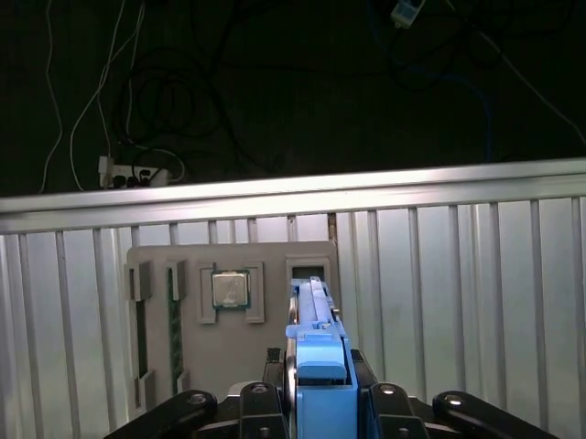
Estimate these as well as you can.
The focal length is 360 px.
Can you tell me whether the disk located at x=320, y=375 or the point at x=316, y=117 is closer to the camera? disk located at x=320, y=375
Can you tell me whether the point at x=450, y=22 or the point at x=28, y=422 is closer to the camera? point at x=28, y=422
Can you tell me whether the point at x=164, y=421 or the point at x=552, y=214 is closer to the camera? point at x=164, y=421
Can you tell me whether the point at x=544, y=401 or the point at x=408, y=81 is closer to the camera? point at x=544, y=401
